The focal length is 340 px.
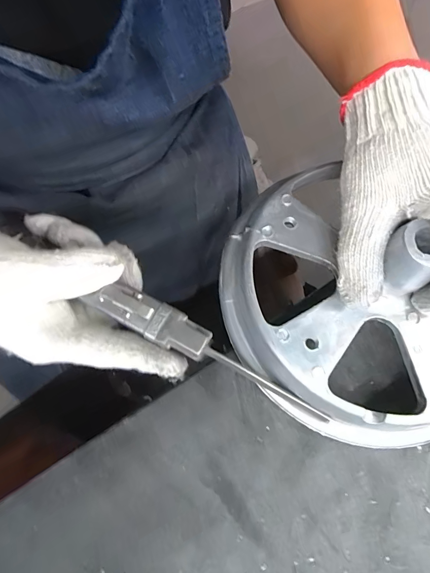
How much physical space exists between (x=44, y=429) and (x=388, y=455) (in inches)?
15.89

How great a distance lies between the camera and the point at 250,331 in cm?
23.0

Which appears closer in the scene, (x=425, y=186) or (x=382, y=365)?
(x=425, y=186)

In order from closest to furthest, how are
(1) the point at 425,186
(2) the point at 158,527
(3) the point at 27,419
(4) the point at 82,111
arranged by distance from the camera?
1. (1) the point at 425,186
2. (2) the point at 158,527
3. (4) the point at 82,111
4. (3) the point at 27,419

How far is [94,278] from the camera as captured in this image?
0.212m

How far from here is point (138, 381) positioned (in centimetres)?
53.1

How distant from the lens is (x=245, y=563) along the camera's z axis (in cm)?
19.9

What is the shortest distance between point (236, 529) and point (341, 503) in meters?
0.067

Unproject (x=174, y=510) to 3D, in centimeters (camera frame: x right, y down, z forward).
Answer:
(-2.5, 13.7, 20.7)

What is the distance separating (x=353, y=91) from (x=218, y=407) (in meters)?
0.222

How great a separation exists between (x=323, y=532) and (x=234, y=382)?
0.103 m

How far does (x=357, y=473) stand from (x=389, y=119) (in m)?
0.218

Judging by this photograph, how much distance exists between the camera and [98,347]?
21.5cm

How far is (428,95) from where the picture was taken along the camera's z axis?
20.2 centimetres

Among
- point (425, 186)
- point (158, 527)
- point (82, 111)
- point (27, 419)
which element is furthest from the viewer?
point (27, 419)

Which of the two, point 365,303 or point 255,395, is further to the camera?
point 255,395

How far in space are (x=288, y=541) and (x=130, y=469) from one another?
0.344ft

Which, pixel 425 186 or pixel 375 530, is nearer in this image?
pixel 425 186

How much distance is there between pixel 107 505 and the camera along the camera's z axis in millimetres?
206

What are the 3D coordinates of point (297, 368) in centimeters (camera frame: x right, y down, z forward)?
(5.0, 5.0, 20.8)

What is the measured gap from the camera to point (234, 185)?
1.338 feet

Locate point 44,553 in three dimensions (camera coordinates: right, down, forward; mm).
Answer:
(-99, 156, 198)

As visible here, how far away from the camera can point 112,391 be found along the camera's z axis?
502 mm
